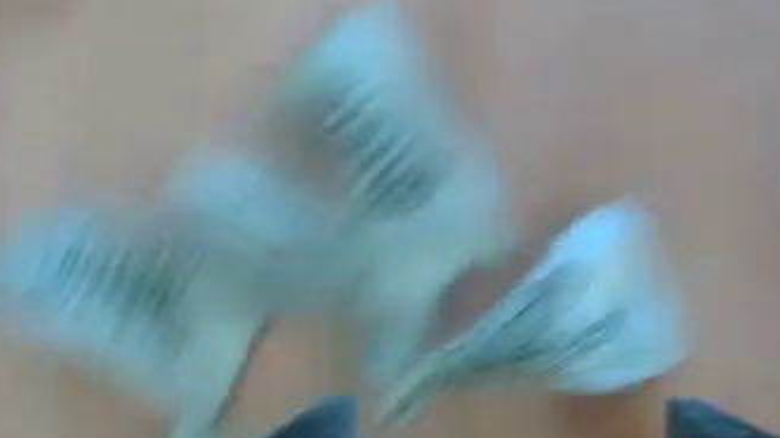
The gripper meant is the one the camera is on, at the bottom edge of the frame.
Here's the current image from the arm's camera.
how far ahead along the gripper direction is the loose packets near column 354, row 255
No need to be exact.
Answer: 2 in
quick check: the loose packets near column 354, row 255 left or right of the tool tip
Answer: left
